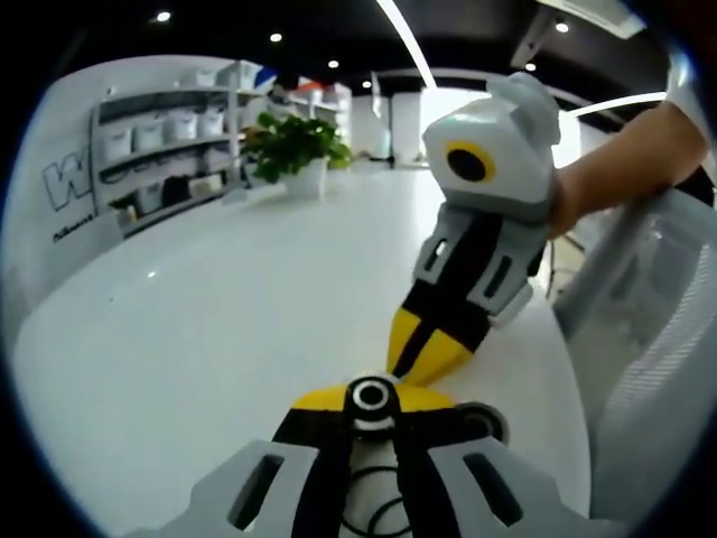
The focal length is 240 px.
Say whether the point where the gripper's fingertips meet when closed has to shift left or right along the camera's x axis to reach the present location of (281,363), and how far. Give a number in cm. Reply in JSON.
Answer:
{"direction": "left", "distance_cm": 6.6}

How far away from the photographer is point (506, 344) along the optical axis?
0.551ft

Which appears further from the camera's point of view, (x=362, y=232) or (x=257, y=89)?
(x=257, y=89)

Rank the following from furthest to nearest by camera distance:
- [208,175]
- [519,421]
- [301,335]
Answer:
[208,175], [301,335], [519,421]

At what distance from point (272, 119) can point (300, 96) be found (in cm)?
295.6

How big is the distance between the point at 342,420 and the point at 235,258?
1.090 feet

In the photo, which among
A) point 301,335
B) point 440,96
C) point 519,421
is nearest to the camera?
point 519,421

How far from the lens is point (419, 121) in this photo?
414.6cm

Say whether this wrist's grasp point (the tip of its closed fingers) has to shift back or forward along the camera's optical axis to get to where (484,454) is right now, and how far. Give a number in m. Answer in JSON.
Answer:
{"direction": "back", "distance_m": 0.066}

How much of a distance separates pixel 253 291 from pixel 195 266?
167mm

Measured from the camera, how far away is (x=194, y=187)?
5.729 feet

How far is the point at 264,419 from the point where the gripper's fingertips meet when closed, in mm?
72

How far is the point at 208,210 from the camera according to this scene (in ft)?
2.52

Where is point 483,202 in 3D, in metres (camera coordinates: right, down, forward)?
(0.070, -0.044, 0.126)

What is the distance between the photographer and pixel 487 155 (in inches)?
3.66

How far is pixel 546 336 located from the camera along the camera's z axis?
16.8cm

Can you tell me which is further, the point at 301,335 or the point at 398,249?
the point at 398,249

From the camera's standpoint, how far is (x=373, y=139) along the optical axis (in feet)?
14.51

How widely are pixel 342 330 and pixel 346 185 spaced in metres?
0.90

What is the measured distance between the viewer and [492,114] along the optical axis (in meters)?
0.08

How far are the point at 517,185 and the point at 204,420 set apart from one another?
0.753 ft

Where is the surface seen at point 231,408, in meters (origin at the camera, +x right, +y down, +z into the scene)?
(-0.089, 0.087, 0.121)

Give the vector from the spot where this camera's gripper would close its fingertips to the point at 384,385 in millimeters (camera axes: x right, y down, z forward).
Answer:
(6, 0, 2)

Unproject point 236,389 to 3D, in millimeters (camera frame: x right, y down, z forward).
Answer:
(-90, 80, 135)

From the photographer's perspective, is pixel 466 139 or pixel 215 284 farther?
pixel 215 284

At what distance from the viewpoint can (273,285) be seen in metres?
0.26

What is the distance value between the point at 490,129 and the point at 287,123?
0.73 meters
